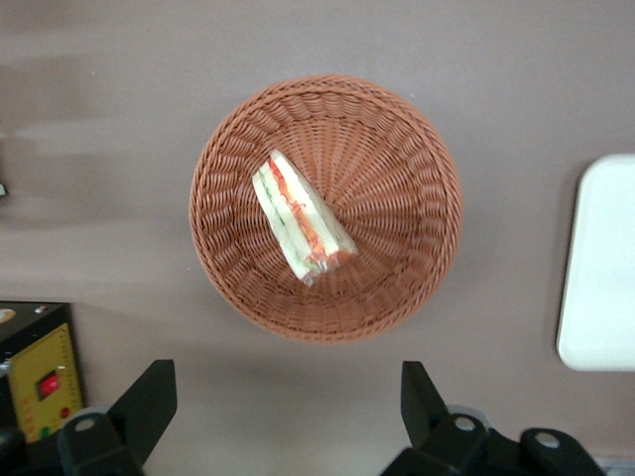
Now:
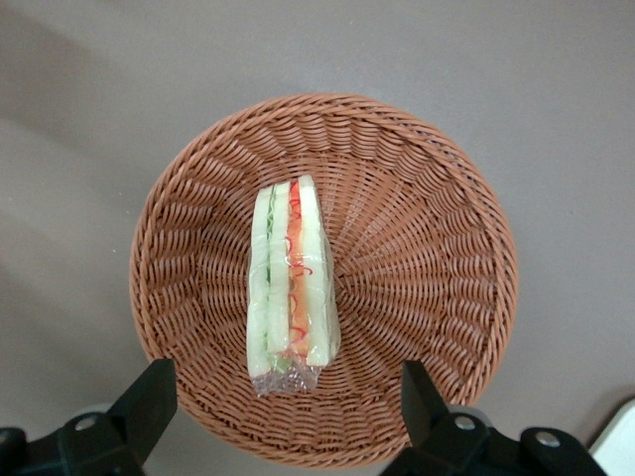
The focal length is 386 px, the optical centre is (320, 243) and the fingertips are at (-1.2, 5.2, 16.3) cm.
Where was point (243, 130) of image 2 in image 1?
[220, 146]
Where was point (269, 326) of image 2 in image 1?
[295, 246]
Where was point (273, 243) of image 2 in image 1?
[275, 202]
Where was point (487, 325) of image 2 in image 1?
[445, 216]
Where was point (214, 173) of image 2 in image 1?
[219, 182]
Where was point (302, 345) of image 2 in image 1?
[319, 246]
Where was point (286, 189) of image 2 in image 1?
[267, 167]
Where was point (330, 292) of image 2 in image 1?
[325, 212]
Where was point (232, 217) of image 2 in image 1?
[246, 204]
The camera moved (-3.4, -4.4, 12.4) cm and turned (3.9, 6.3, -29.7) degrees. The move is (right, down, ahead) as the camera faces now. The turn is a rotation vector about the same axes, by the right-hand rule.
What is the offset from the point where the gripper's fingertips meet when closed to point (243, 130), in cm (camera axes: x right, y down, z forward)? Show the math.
Same point in image 1: (220, 146)
Lens distortion: small
Corrected for the turn = (220, 146) rotated by (-3.9, -6.3, 29.7) degrees = (234, 123)
Disparity in x = 234 - 243 = -9 px, too small to triangulate
Depth ~ 27.7 cm
Right of the camera = (x - centre x) * depth / focal length = (243 - 320) * 27.7 / 386 = -5.5 cm
Down from the camera = (y - centre y) * depth / focal length = (130 - 243) * 27.7 / 386 = -8.1 cm
From the fingertips = (right, down, depth) - fingertips = (-5.5, -8.1, 27.7) - (-1.2, 5.2, 16.3) = (-4.3, -13.3, 11.4) cm
Between the fingers? no
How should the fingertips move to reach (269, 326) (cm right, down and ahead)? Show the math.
Same point in image 1: (295, 246)
Lens distortion: small
Corrected for the turn = (295, 246) rotated by (-3.9, -6.3, 29.7) degrees = (249, 248)
Disparity in y = 248 - 326 = -78 px
Pixels from centre = 248 - 243 = 5 px
Depth = (focal length * move down - pixels from centre * move ahead) / disparity = (386 * (-4.4) - 5 * 12.4) / (-78) = (-1698.4 - 62) / (-78) = -1760.4 / (-78) = 22.6 cm
Right of the camera = (x - centre x) * depth / focal length = (269 - 320) * 22.6 / 386 = -3.0 cm
Down from the camera = (y - centre y) * depth / focal length = (326 - 243) * 22.6 / 386 = 4.9 cm
From the fingertips = (right, down, depth) - fingertips = (-3.0, 4.9, 22.6) - (-1.2, 5.2, 16.3) = (-1.8, -0.3, 6.3) cm
Between the fingers? no
